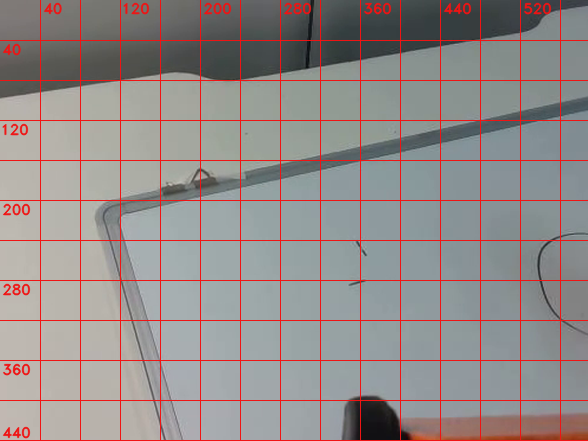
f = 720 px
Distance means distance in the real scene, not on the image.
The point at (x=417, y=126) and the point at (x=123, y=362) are 350 millimeters apart.
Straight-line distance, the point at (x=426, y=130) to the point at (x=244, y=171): 175 millimeters.
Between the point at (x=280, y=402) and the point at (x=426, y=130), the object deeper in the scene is the point at (x=426, y=130).
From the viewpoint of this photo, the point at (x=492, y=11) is 844 millimeters away.
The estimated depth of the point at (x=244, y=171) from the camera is 615 millimeters.
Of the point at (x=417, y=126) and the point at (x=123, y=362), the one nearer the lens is the point at (x=123, y=362).
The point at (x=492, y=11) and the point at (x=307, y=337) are 521 millimeters apart.
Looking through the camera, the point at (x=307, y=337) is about 491 millimeters away.
